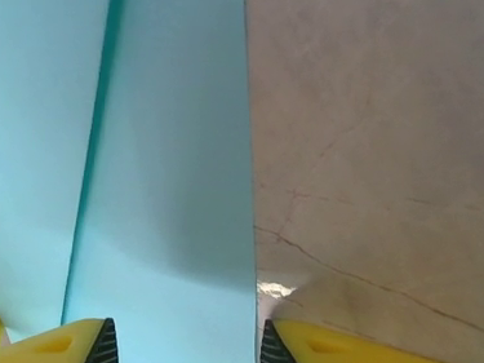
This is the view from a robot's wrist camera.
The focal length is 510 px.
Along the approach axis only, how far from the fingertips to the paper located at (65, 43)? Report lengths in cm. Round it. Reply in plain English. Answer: Roughly 2 centimetres ahead of the tips.
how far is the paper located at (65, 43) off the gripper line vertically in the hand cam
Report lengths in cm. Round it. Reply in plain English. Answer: 5 centimetres up in the wrist view.
